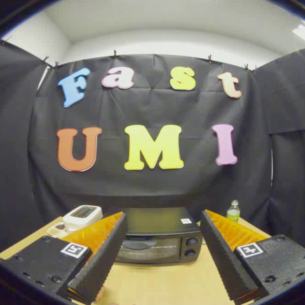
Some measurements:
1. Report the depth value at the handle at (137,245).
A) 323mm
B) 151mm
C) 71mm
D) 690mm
A) 323mm
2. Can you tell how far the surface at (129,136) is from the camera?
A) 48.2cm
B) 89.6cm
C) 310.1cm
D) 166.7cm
B) 89.6cm
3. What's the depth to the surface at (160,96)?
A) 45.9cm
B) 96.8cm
B) 96.8cm
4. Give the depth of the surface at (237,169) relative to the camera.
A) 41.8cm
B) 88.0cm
B) 88.0cm
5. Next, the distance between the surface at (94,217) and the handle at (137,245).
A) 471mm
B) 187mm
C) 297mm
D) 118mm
C) 297mm
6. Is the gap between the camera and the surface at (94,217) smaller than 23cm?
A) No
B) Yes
A) No
